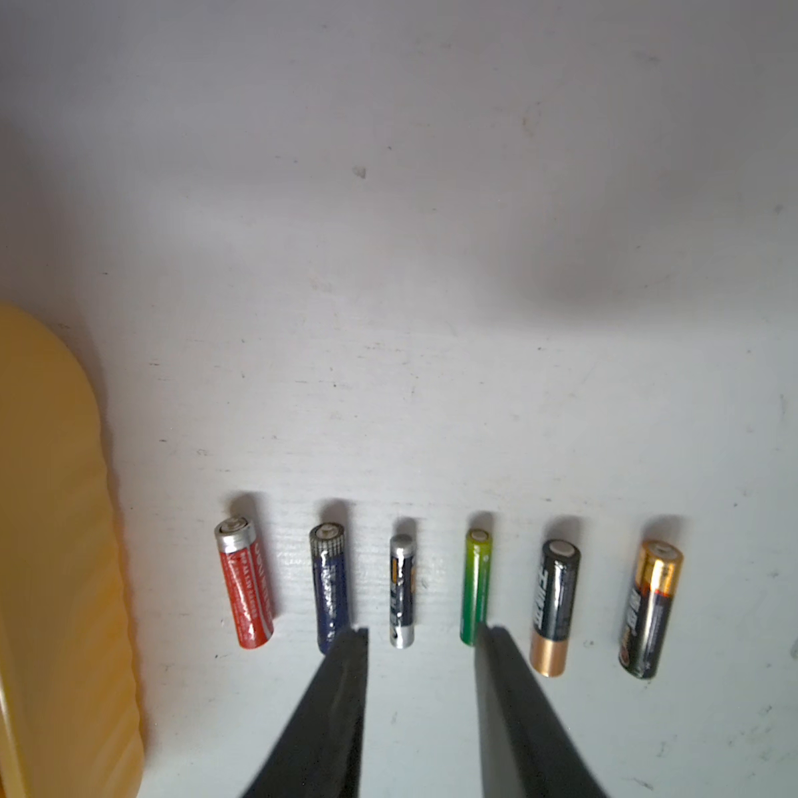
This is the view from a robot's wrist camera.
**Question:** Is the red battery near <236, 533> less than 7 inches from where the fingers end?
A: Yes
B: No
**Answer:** A

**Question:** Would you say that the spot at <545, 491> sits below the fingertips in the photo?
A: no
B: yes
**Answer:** A

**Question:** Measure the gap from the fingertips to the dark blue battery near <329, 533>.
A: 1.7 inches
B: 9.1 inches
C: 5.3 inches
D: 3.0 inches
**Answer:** D

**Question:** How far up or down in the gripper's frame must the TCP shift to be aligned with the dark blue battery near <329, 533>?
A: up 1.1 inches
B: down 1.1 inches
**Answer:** B

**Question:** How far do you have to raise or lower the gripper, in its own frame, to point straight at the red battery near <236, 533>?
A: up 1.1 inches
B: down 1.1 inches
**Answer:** B

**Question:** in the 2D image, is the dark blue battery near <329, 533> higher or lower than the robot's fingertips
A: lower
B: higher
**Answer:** B

